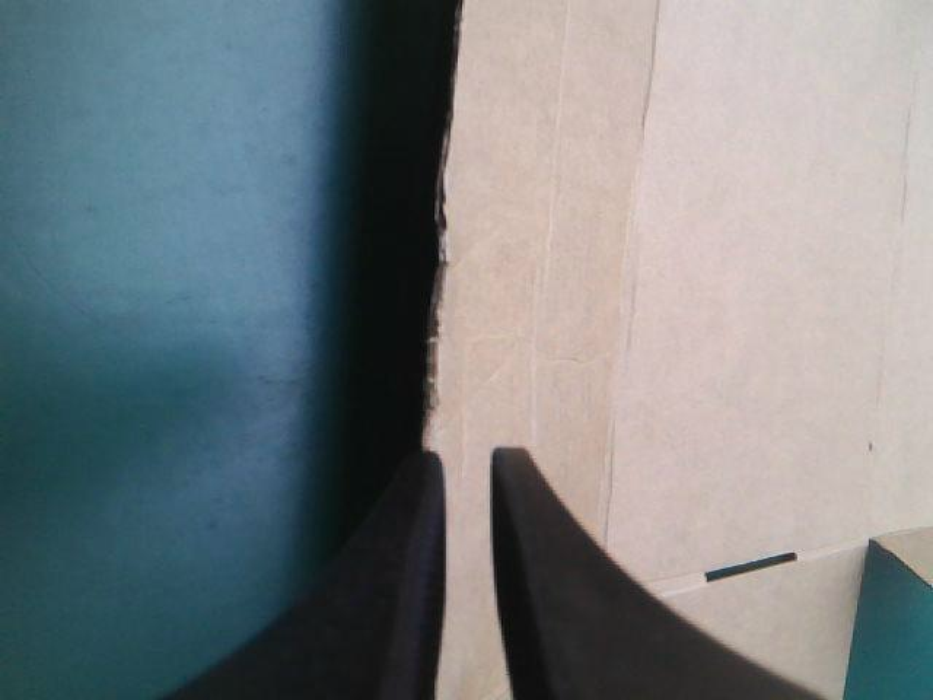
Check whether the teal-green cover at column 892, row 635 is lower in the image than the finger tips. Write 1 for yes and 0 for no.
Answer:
1
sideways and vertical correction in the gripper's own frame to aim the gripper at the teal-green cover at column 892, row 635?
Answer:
0.191 metres right, 0.175 metres down
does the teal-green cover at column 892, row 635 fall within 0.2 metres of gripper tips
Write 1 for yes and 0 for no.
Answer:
0
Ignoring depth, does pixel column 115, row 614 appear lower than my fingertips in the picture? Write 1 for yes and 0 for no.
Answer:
1
